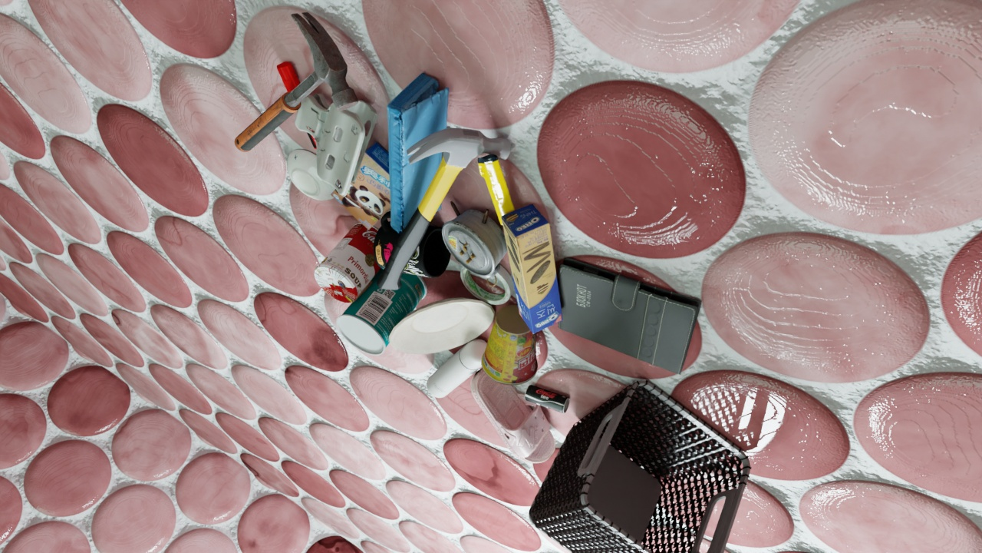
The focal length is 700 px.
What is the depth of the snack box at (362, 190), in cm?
112.6
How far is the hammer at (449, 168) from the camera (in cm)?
100.9
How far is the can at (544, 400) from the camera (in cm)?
132.5
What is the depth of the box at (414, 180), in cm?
98.7
